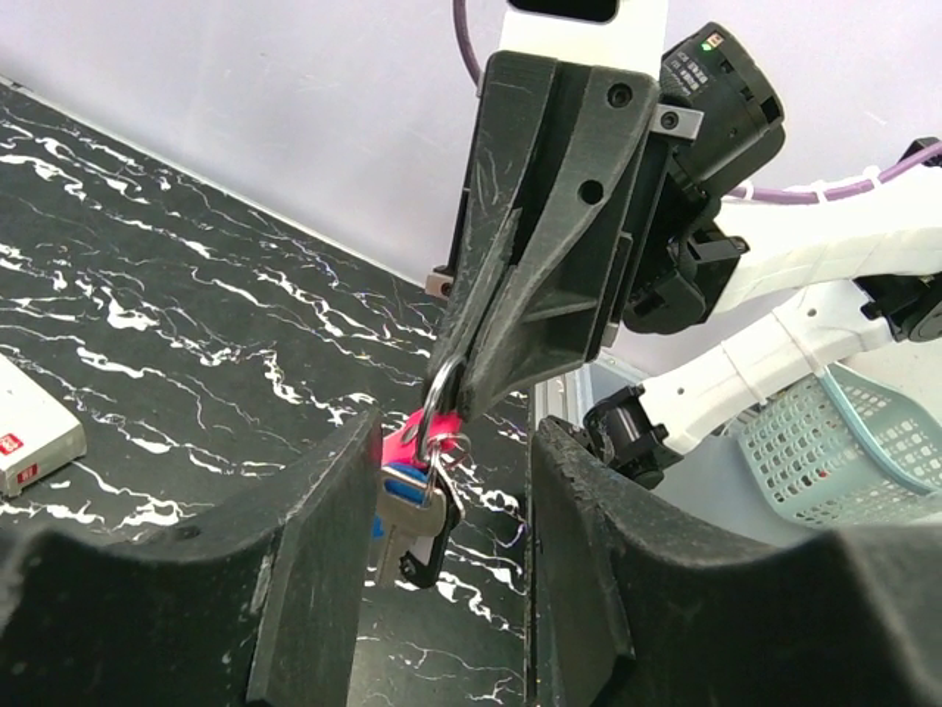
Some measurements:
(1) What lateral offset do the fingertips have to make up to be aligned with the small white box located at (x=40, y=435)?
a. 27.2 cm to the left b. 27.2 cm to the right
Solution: a
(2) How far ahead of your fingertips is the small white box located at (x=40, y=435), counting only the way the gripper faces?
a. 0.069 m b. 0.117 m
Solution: b
